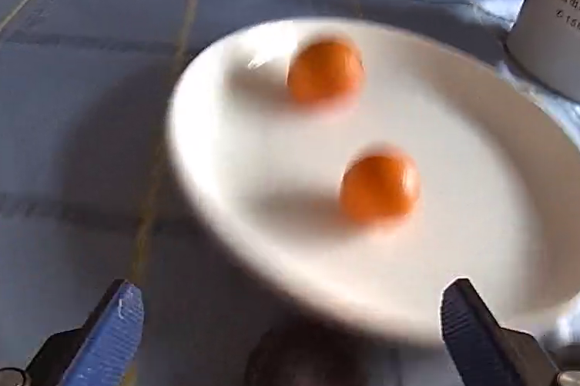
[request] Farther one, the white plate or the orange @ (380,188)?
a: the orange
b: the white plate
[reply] b
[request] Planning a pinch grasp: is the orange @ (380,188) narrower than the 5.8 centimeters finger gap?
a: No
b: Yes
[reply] b
